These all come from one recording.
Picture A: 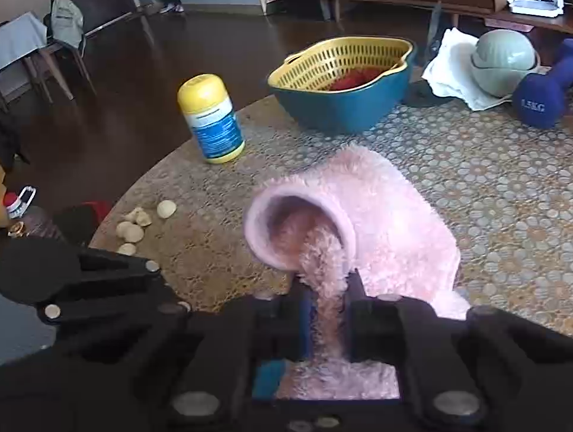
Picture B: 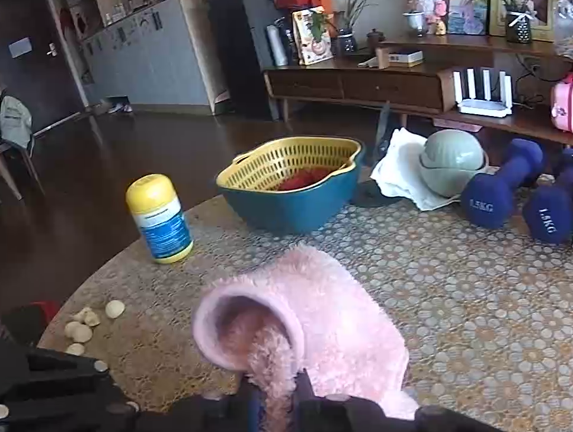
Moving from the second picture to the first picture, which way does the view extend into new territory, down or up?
down

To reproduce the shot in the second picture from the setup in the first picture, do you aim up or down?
up

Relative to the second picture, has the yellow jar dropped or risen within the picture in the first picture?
risen

